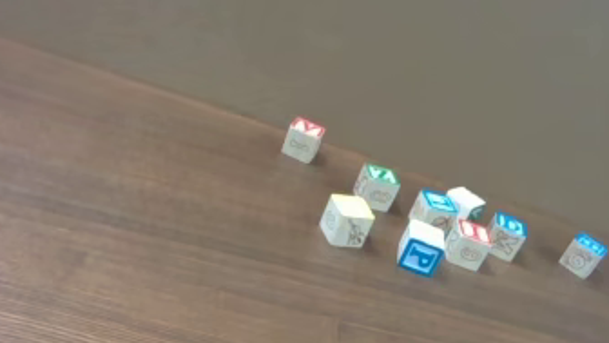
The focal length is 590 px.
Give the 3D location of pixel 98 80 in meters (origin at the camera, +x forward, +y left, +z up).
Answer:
(0.582, 0.195, 0.086)

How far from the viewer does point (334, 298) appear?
0.404 metres

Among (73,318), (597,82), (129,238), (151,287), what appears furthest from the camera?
(597,82)

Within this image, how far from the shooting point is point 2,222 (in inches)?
14.38

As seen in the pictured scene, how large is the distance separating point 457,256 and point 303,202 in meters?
0.141

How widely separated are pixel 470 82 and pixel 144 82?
33.3 centimetres

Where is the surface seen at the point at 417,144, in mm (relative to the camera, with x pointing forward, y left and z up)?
(639, -124, 29)

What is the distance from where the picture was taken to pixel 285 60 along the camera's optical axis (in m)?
0.606

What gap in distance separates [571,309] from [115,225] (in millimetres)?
384

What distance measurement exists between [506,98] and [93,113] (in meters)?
0.404

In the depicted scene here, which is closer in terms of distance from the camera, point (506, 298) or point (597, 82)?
point (506, 298)

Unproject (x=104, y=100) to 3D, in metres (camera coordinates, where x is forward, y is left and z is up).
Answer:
(0.552, 0.180, 0.063)

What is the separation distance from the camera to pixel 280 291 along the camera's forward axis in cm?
39.1

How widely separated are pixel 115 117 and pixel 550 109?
0.434m

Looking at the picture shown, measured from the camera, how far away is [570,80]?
0.598 m

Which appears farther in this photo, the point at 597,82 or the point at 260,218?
the point at 597,82

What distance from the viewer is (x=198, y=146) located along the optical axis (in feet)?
1.750

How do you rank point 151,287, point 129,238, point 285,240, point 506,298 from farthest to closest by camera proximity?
point 506,298 > point 285,240 > point 129,238 > point 151,287

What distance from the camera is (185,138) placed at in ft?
1.759

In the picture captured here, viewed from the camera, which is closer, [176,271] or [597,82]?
[176,271]

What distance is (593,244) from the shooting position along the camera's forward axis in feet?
1.823

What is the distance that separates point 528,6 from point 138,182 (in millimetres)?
397

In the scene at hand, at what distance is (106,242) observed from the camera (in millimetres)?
378
